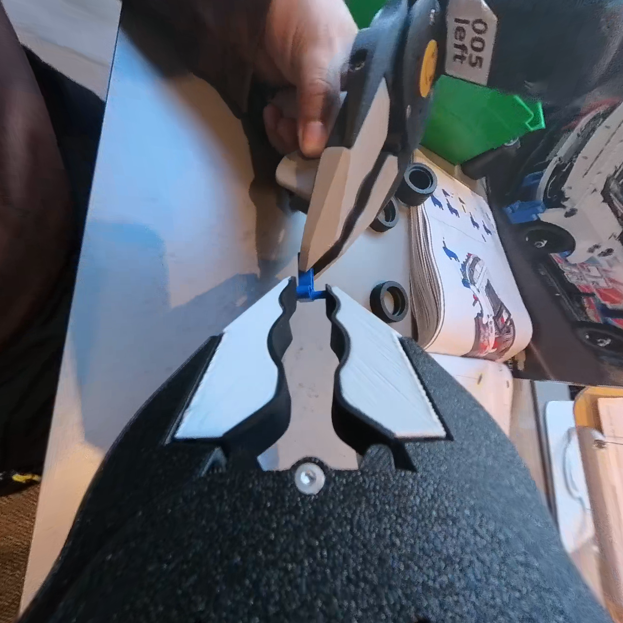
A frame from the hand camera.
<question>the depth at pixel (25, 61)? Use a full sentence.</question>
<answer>From where the picture was taken, pixel (25, 61) is about 15.9 cm away.</answer>
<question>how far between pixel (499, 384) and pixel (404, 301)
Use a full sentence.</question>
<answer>The estimated distance from pixel (404, 301) to pixel (499, 384) is 20.1 cm.</answer>
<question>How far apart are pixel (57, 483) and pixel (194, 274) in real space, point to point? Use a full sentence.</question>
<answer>The Euclidean distance from pixel (57, 483) to pixel (194, 274) measures 13.0 cm.</answer>
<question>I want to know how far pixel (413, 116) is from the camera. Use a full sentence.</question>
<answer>The depth of pixel (413, 116) is 16.3 cm.</answer>
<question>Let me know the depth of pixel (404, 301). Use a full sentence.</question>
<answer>From where the picture was taken, pixel (404, 301) is about 27.2 cm away.</answer>
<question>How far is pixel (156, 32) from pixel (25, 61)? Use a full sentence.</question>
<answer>Between pixel (156, 32) and pixel (25, 61), the distance is 8.5 cm.</answer>
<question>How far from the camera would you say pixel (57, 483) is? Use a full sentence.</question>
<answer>Along the camera's viewing axis, pixel (57, 483) is 13.0 cm out.</answer>
